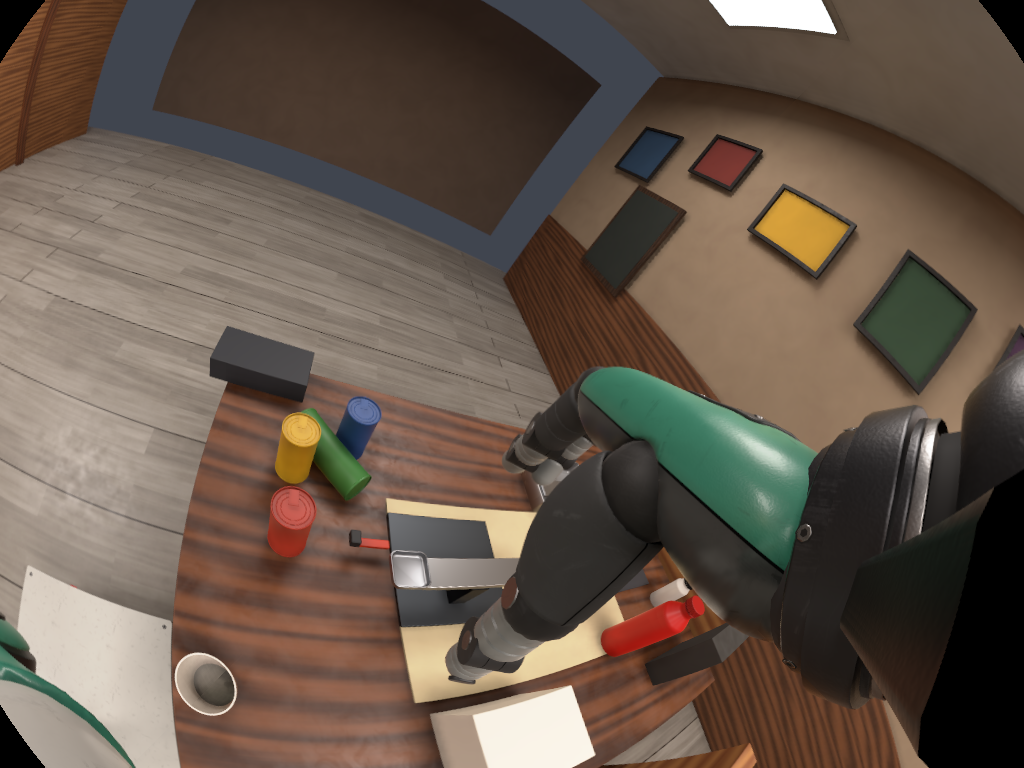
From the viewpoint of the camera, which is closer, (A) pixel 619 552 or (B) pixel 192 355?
(A) pixel 619 552

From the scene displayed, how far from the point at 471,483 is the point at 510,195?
571.8 cm

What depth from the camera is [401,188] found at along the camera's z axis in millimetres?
4879

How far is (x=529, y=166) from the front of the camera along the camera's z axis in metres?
5.12

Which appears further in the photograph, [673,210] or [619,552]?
[673,210]

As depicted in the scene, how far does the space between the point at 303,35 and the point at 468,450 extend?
19.438 ft

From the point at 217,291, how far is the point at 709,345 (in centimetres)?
295.3

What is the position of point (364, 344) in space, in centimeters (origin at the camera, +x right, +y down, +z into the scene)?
(-88.0, -23.6, 204.3)

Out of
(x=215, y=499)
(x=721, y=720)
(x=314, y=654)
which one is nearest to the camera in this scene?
(x=314, y=654)

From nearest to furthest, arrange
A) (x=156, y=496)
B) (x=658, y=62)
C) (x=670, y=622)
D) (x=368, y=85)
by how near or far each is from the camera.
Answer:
1. (x=670, y=622)
2. (x=156, y=496)
3. (x=658, y=62)
4. (x=368, y=85)

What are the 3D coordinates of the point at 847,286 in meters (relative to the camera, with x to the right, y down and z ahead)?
(1.808, -0.525, 1.320)

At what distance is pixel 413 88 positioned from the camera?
3.82 metres

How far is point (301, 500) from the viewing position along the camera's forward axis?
39.9 centimetres

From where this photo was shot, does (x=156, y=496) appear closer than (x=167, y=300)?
Yes

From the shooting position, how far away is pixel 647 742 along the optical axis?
1.04 meters

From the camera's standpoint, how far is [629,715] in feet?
1.58

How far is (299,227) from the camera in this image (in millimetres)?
2530

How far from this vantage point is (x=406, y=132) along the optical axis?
4.28 metres

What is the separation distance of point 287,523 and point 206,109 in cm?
642.4

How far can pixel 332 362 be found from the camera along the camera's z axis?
70.19 inches

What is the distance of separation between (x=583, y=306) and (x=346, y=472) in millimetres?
2816

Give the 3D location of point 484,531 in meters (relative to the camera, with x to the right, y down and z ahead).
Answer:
(-0.053, 0.282, 0.657)

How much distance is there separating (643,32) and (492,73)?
2598mm
